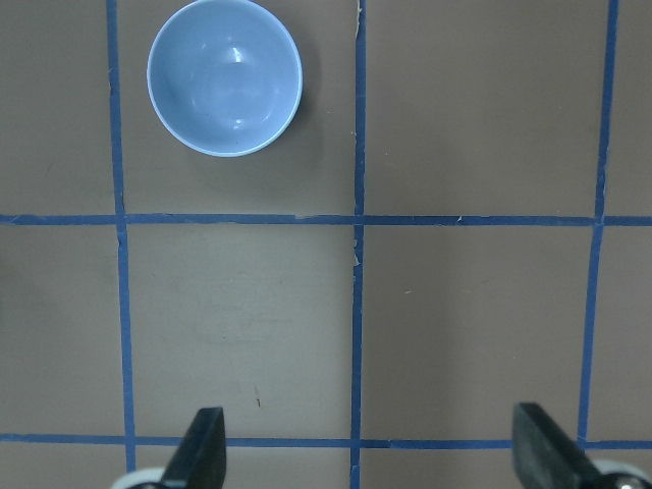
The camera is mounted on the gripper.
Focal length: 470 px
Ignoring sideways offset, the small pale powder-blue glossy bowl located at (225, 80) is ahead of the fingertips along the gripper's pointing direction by 12.5 inches.
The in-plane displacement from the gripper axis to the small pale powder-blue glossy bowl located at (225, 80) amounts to 4.5 inches left and 7.2 inches up.
